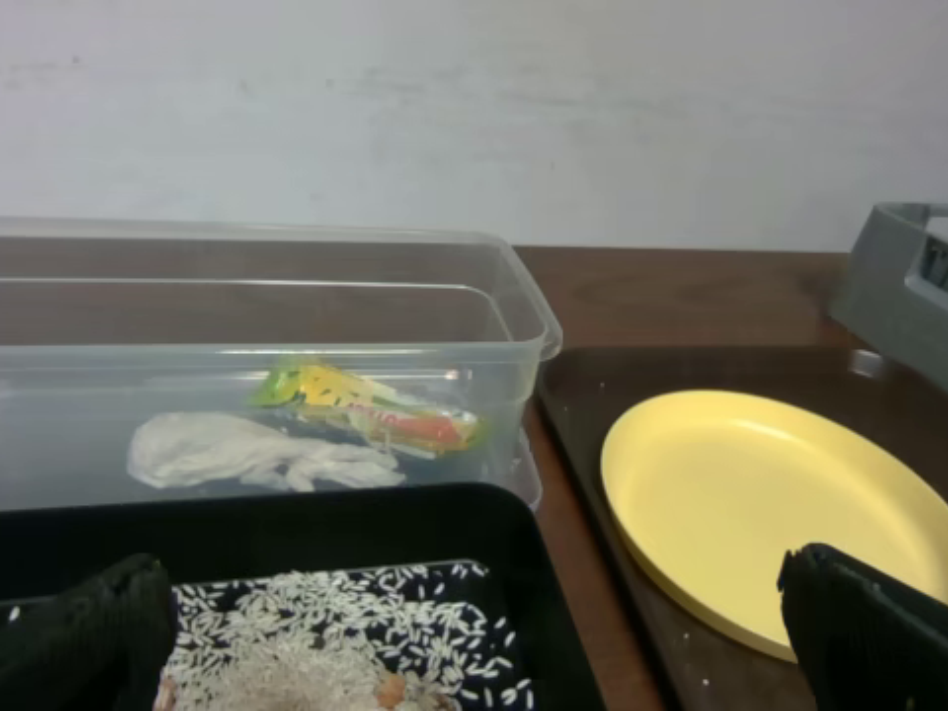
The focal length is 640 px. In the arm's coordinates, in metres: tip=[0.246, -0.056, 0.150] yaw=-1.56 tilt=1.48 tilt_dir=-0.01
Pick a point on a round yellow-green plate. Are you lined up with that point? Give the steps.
Round yellow-green plate: pixel (741, 480)
Going straight down, the gripper lands: below the image
Offset right in the image ~ 0.174 m
Offset up in the image ~ 0.207 m
Image right, in the arm's axes = (cos(yaw), sin(yaw)) = (cos(-1.56), sin(-1.56)) = (0.011, -1.000)
Image up, in the arm's axes = (-sin(yaw), cos(yaw)) = (1.000, 0.011)
Move = offset right * image right + offset up * image up = 0.174 * (0.011, -1.000) + 0.207 * (1.000, 0.011) = (0.209, -0.172) m
New position = tip + move = (0.246, -0.056) + (0.209, -0.172) = (0.455, -0.228) m
Length of the move = sqrt(0.209**2 + (-0.172)**2) = 0.271 m
Lined up (within 0.02 m)? 0.271 >= 0.02, so no
